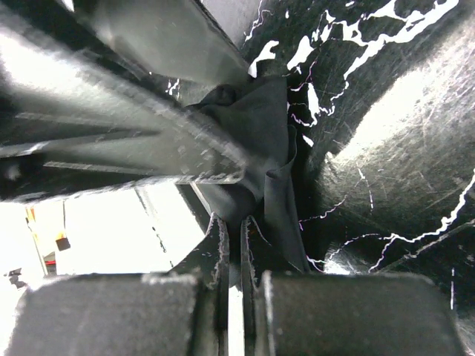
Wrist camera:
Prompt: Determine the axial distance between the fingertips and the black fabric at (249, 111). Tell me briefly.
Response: The approach-axis offset between the TCP and the black fabric at (249, 111) is 1.9 cm.

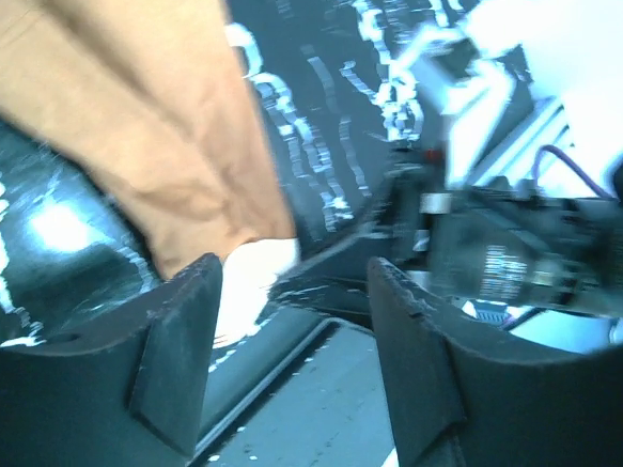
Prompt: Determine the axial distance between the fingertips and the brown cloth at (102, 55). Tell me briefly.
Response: The approach-axis offset between the TCP and the brown cloth at (102, 55) is 10.9 cm.

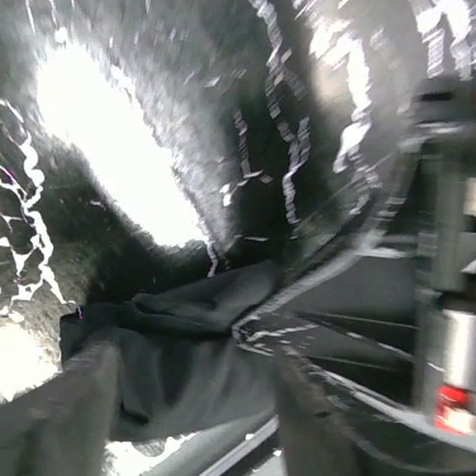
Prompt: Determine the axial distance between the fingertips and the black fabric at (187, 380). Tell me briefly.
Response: The approach-axis offset between the TCP and the black fabric at (187, 380) is 1.2 cm.

